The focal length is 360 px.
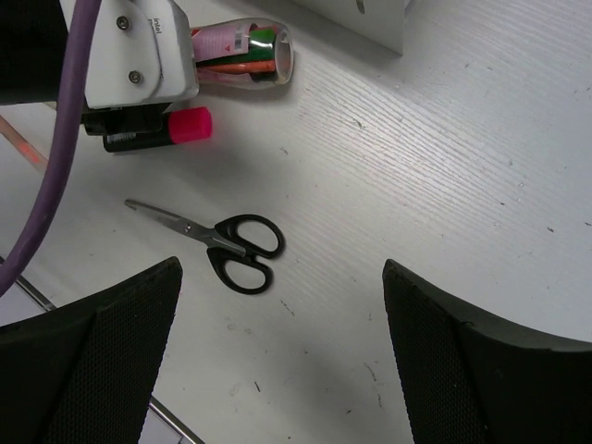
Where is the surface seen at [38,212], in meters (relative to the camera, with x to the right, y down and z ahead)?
(-0.107, -0.006, 0.148)

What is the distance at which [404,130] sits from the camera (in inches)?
10.56

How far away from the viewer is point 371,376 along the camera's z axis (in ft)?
0.898

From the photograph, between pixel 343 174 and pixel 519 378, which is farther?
pixel 343 174

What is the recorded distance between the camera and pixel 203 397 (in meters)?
0.311

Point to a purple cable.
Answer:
(65, 139)

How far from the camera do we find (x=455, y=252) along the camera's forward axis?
0.259m

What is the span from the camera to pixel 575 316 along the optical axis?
0.239 metres

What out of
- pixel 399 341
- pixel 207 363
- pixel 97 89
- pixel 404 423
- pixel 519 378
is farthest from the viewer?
pixel 207 363

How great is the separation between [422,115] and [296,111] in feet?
0.316

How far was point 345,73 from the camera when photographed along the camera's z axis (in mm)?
279

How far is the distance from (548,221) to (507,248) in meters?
0.032

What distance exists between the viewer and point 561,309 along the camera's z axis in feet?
0.791

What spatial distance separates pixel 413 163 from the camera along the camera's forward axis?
266 mm

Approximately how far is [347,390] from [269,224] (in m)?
0.143

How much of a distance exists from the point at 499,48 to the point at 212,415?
36.4 cm

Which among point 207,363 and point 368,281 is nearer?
point 368,281

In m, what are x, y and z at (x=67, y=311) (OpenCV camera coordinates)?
(-0.058, 0.021, 0.091)
